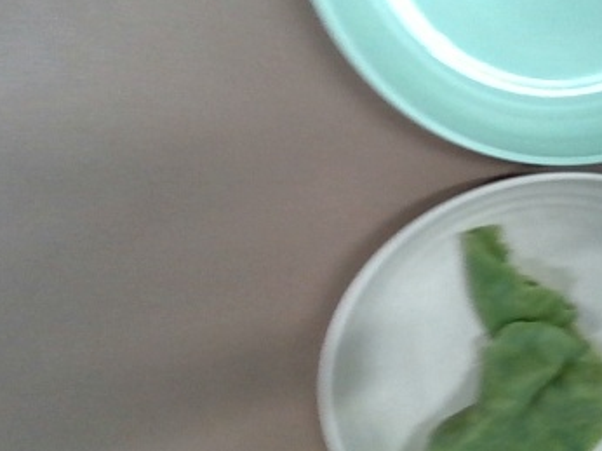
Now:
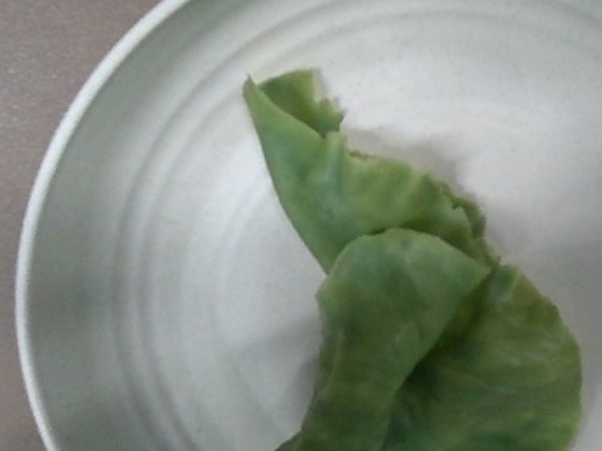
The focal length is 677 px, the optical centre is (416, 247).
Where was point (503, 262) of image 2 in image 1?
[584, 337]
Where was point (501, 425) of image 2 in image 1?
[569, 426]
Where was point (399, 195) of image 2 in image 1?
[541, 304]
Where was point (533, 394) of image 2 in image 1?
[590, 412]
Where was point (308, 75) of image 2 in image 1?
[496, 228]
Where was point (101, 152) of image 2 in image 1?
[385, 262]
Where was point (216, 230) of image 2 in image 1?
[426, 302]
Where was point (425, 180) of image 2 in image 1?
[555, 297]
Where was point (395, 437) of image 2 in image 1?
[514, 429]
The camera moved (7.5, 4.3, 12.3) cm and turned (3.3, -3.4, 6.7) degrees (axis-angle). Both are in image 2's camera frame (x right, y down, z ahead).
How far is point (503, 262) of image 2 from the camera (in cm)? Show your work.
Same point in image 1: (584, 337)
Lens distortion: small
Without the rotation = (584, 337) rotated by (-3.3, 3.4, -6.7) degrees = (641, 356)
Disparity in x = 641 - 503 = 138 px
Pixels from centre = 641 - 416 = 225 px
Depth = (focal length * move right - pixels from centre * move ahead) / disparity = (677 * 7.5 - 225 * 12.3) / 138 = (5077.5 - 2767.5) / 138 = 2310 / 138 = 16.7 cm
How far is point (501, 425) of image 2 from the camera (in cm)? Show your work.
Same point in image 1: (569, 426)
Lens distortion: small
Without the rotation = (569, 426) rotated by (-3.3, 3.4, -6.7) degrees = (638, 449)
Disparity in x = 638 - 501 = 137 px
Pixels from centre = 638 - 416 = 222 px
Depth = (focal length * move right - pixels from centre * move ahead) / disparity = (677 * 7.5 - 222 * 12.3) / 137 = (5077.5 - 2730.6) / 137 = 2346.9 / 137 = 17.1 cm
